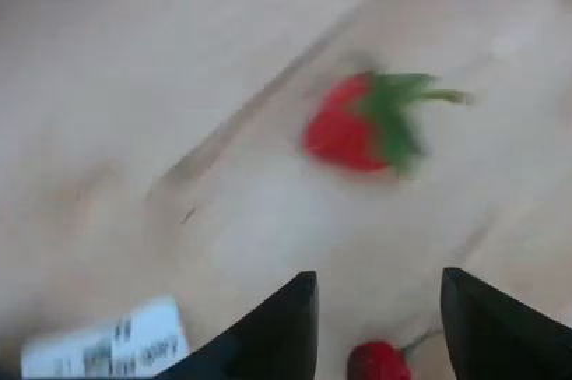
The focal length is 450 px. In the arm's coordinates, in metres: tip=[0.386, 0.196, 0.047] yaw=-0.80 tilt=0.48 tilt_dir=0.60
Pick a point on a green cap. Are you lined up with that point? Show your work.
Green cap: at (393, 123)
Spot straight below the gripper: (353, 283)
Error right in the image ≈ 0.009 m
Error up in the image ≈ 0.047 m
Image right, in the arm's axes = (cos(yaw), sin(yaw)) = (cos(-0.80), sin(-0.80)) = (0.697, -0.717)
Image up, in the arm's axes = (-sin(yaw), cos(yaw)) = (0.717, 0.697)
Move = error right * image right + error up * image up = 0.009 * (0.697, -0.717) + 0.047 * (0.717, 0.697) = (0.040, 0.026) m
Target = tip + move = (0.386, 0.196) + (0.040, 0.026) = (0.426, 0.222) m
Length of the move = sqrt(0.040^2 + 0.026^2) = 0.048 m
Lined up (within 0.02 m)? 0.048 >= 0.02, so no
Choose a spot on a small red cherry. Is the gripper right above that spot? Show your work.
Small red cherry: at (376, 373)
Spot straight below the gripper: (353, 283)
Error right in the image ≈ 0.005 m
Error up in the image ≈ -0.028 m
Image right, in the arm's axes = (cos(yaw), sin(yaw)) = (cos(-0.80), sin(-0.80)) = (0.697, -0.717)
Image up, in the arm's axes = (-sin(yaw), cos(yaw)) = (0.717, 0.697)
Move = error right * image right + error up * image up = 0.005 * (0.697, -0.717) + (-0.028) * (0.717, 0.697) = (-0.017, -0.023) m
Target = tip + move = (0.386, 0.196) + (-0.017, -0.023) = (0.369, 0.173) m
Length of the move = sqrt((-0.017)^2 + (-0.023)^2) = 0.029 m
Lined up (within 0.02 m)? 0.029 >= 0.02, so no
